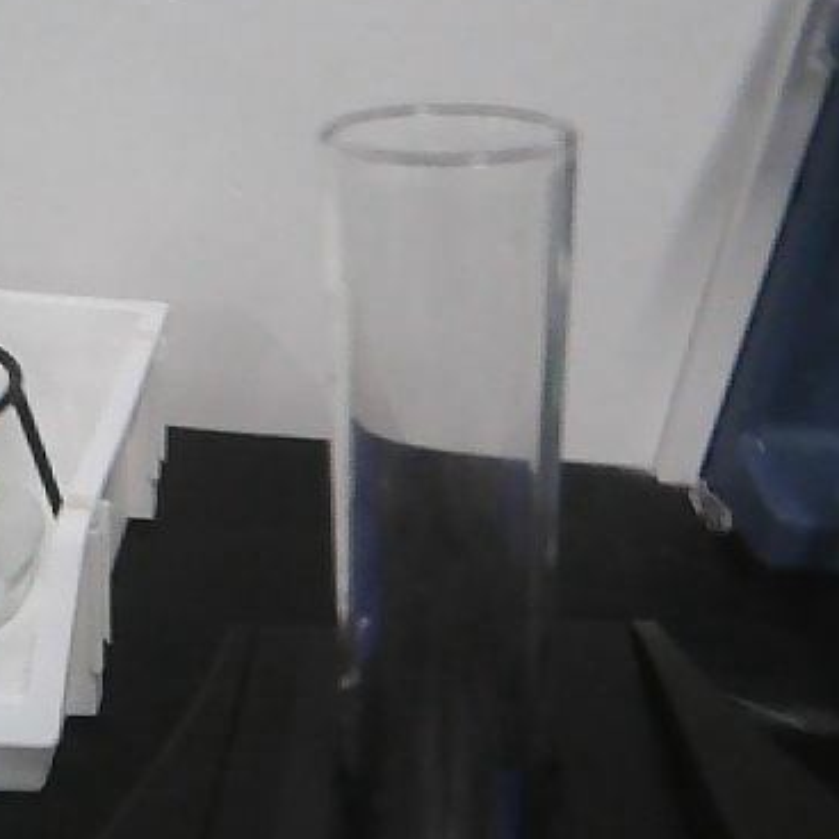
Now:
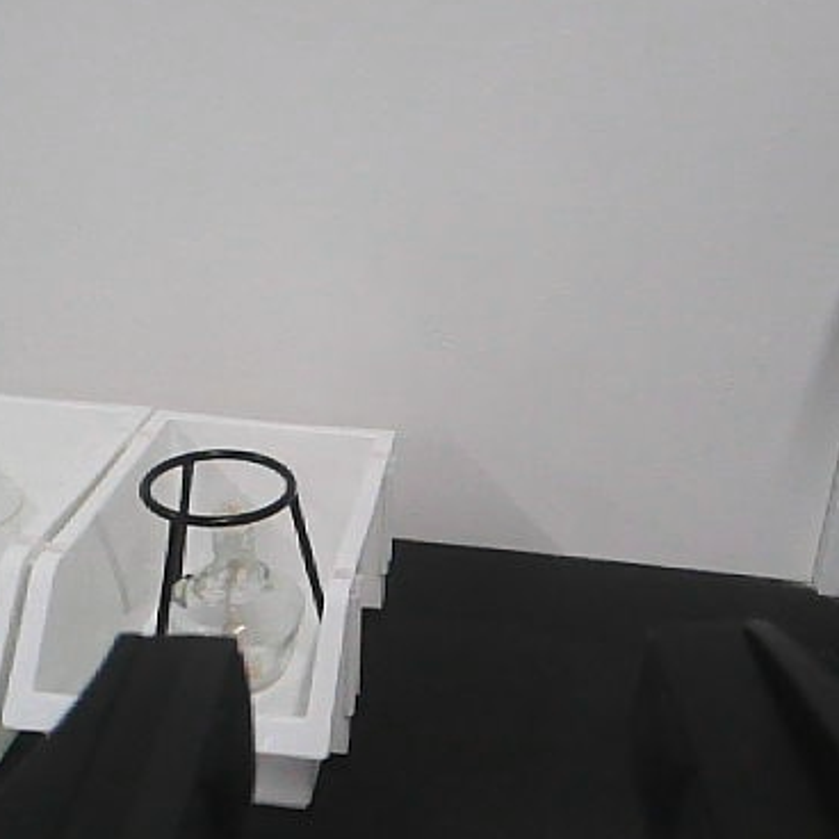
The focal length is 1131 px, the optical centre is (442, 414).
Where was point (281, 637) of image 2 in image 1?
[14, 566]
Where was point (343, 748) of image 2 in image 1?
[90, 710]
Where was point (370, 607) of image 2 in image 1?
[138, 518]
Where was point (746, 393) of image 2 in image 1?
[595, 257]
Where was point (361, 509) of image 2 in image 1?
[117, 406]
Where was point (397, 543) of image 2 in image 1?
[175, 434]
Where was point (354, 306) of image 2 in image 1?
[112, 134]
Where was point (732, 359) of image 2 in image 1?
[581, 216]
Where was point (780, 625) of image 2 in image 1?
[620, 523]
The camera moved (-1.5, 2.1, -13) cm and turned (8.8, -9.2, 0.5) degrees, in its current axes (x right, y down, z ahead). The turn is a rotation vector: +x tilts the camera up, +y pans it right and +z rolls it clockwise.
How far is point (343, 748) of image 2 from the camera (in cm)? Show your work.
Match in image 1: (90, 710)
Lens distortion: small
Corrected for the turn = (90, 710) rotated by (-8.8, 9.2, -0.5) degrees = (272, 893)
Disparity in y = 893 − 748 = 145 px
Pixels from centre = 893 − 414 = 479 px
Depth = (focal length × move down − pixels from centre × move ahead) / disparity = (1131 × 2.1 − 479 × (-13)) / 145 = (2375.1 − (-6227)) / 145 = 8602.1 / 145 = 59.3 cm
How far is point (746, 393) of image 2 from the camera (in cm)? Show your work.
Match in image 1: (595, 257)
Lens distortion: small
Corrected for the turn = (595, 257) rotated by (-8.8, 9.2, -0.5) degrees = (783, 427)
Disparity in x = 783 − 746 = 37 px
Pixels from centre = 783 − 442 = 341 px
Depth = (focal length × move right − pixels from centre × move ahead) / disparity = (1131 × (-1.5) − 341 × (-13)) / 37 = (-1696.5 − (-4433)) / 37 = 2736.5 / 37 = 74.0 cm
